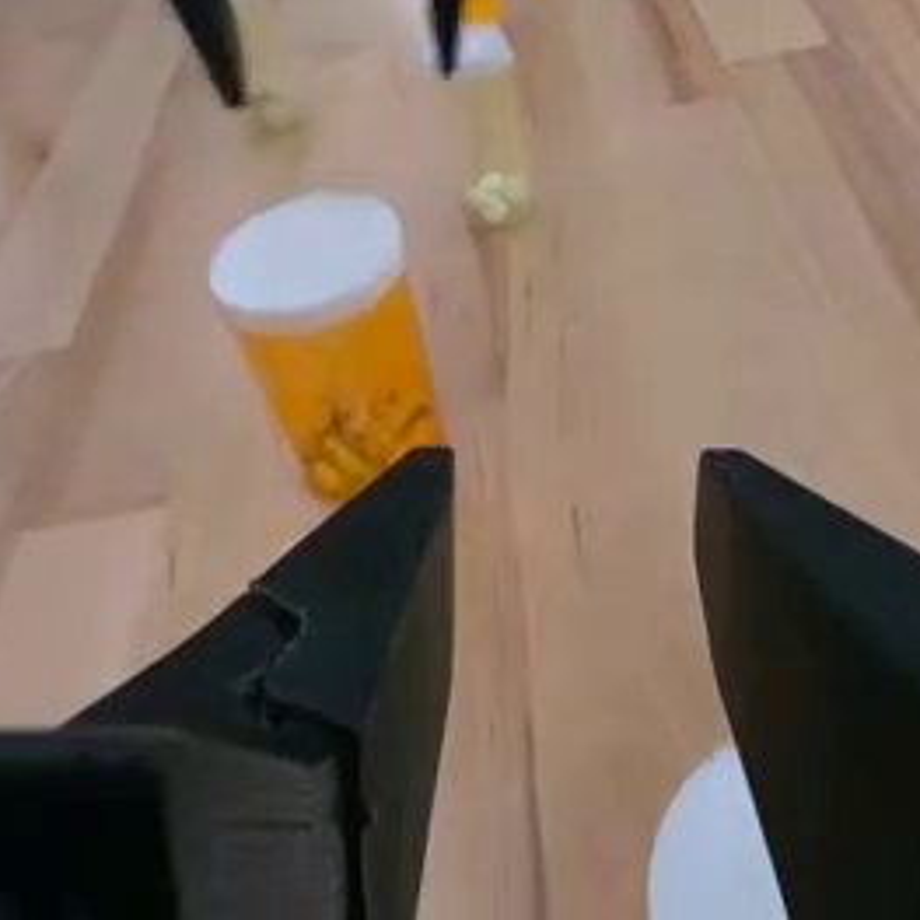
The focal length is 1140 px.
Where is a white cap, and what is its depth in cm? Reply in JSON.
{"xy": [306, 267], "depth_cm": 25.2}
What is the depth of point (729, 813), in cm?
20.4
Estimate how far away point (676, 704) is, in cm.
22.5
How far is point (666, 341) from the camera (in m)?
0.311
